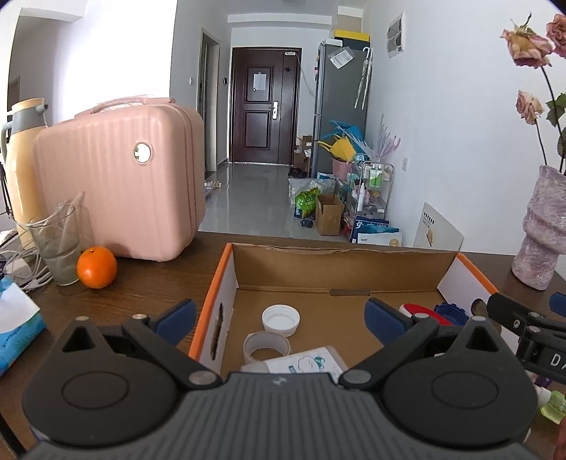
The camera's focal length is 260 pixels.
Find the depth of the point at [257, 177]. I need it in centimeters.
Roughly 379.8 centimeters.
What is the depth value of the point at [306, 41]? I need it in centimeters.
Roughly 356.8 centimeters.
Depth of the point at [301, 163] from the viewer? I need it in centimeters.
Roughly 400.7 centimeters.
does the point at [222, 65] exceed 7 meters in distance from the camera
No.
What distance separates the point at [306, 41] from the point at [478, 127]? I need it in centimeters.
Roughly 395.0 centimeters.
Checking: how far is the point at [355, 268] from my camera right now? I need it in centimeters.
Roughly 33.7 centimeters.
